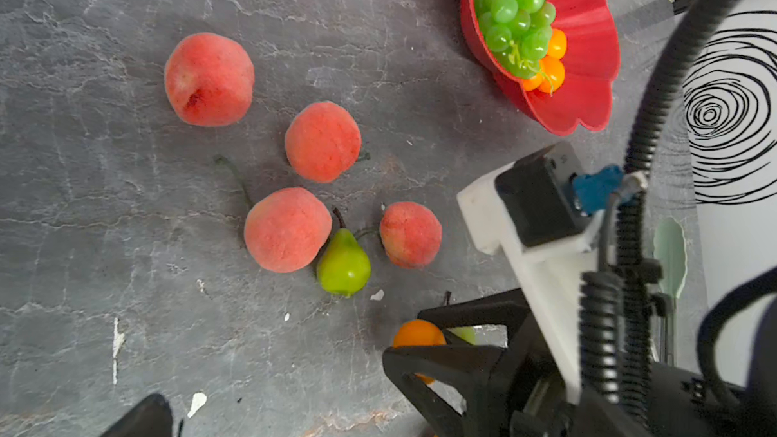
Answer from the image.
If the image were rotated by two quarter turns, would the peach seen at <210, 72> sit on the left or right?
(a) right
(b) left
Answer: a
If every pixel's x is replaced by image width minus x, does the peach then sit to the right or left of the orange seen at <557, 69>?
(a) right
(b) left
Answer: a
Between saying the orange seen at <557, 69> is on the photo's right and saying it is on the photo's left, which is accurate, the second or the first?
(a) the first
(b) the second
Answer: a
